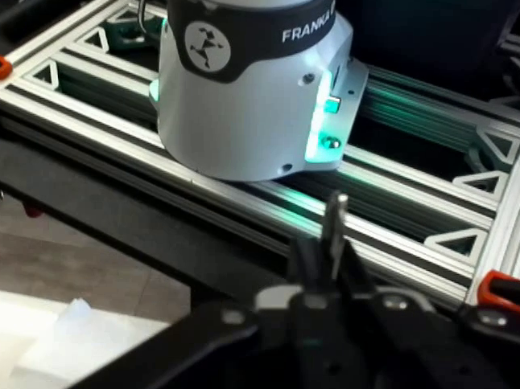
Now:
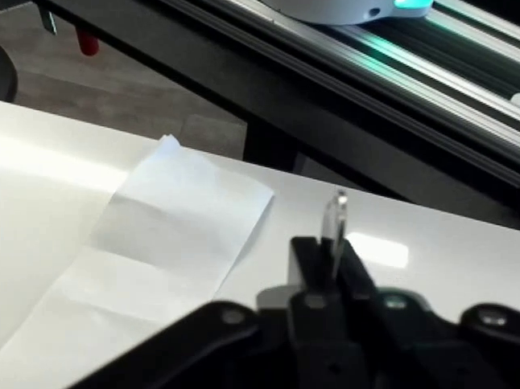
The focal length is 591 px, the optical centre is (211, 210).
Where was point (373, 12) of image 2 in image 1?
[285, 168]
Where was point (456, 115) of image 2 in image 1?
[371, 261]
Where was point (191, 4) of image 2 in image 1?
[117, 168]
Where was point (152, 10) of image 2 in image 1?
[81, 175]
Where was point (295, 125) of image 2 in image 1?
[220, 279]
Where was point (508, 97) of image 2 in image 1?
[421, 241]
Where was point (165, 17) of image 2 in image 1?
[93, 181]
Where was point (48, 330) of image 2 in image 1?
out of view
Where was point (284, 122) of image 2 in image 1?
[209, 276]
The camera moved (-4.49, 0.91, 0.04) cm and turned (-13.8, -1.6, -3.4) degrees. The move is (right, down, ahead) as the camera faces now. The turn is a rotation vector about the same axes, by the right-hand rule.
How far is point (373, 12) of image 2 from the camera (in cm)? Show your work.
Match in image 1: (285, 168)
Lens distortion: small
With the camera's turn undone = (285, 168) rotated by (13.8, 1.6, 3.4) degrees = (313, 24)
Shift in x = 313 - 373 = -60 px
Pixels from centre = 313 - 211 = 102 px
Depth = (focal length · move right - pixels from centre · move ahead) / shift = (591 · (-4.49) - 102 · 0.04) / (-60) = (-2653.59 - 4.08) / (-60) = -2657.67 / (-60) = 44.3 cm
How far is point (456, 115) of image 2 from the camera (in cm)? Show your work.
Match in image 1: (371, 261)
Lens distortion: small
With the camera's turn undone = (371, 261) rotated by (13.8, 1.6, 3.4) degrees = (391, 128)
Shift in x = 391 - 456 = -65 px
Pixels from centre = 391 - 211 = 180 px
Depth = (focal length · move right - pixels from centre · move ahead) / shift = (591 · (-4.49) - 180 · 0.04) / (-65) = (-2653.59 - 7.2) / (-65) = -2660.79 / (-65) = 40.9 cm
